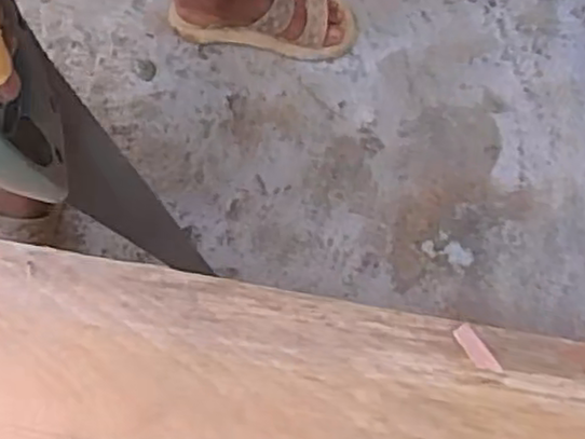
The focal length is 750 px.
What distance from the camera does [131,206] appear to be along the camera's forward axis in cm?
54.8

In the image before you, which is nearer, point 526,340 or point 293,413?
point 293,413

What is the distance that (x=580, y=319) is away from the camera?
1057 mm

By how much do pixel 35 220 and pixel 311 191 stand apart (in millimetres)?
385

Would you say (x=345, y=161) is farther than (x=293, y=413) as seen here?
Yes

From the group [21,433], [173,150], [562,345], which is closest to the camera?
[21,433]

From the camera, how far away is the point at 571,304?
3.482 ft

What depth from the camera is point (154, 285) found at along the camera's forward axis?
62.9 cm

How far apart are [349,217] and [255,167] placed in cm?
15.0

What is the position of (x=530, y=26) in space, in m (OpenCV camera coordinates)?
(0.373, -0.308, 1.223)

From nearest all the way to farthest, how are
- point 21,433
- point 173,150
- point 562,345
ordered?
1. point 21,433
2. point 562,345
3. point 173,150

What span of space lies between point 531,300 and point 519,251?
7.0 cm

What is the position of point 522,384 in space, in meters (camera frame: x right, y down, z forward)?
(0.185, 0.133, 0.647)

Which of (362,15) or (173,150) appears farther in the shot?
(362,15)

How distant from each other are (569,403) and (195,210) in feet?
1.847

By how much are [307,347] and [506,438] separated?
0.565 ft

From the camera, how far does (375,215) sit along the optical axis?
42.42 inches

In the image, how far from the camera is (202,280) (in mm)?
634

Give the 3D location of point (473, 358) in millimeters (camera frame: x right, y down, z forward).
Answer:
(147, 114, 650)

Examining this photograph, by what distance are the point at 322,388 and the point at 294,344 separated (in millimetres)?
41

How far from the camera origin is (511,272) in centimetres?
110.0

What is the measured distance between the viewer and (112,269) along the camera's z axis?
0.627m

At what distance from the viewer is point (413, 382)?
2.094 ft
